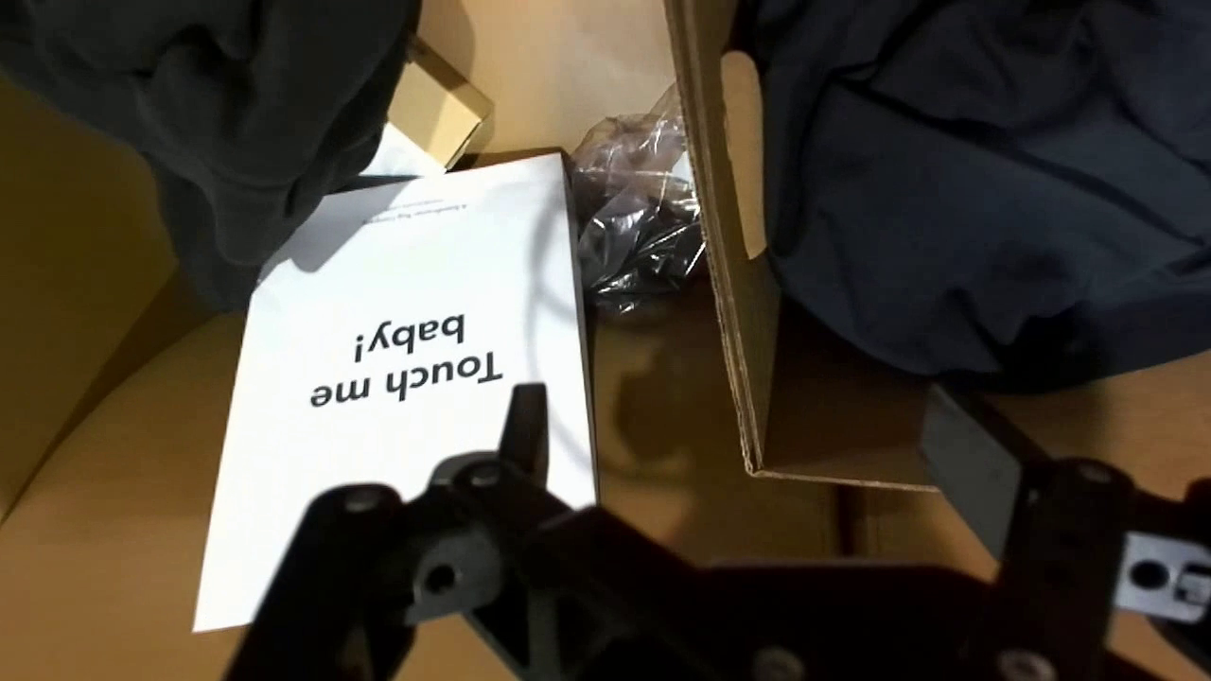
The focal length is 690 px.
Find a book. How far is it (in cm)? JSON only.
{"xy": [418, 313], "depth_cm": 46.5}
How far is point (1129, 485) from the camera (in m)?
0.114
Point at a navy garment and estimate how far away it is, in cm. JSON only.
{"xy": [990, 124], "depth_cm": 32.9}
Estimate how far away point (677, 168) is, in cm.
48.1
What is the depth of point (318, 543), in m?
0.098
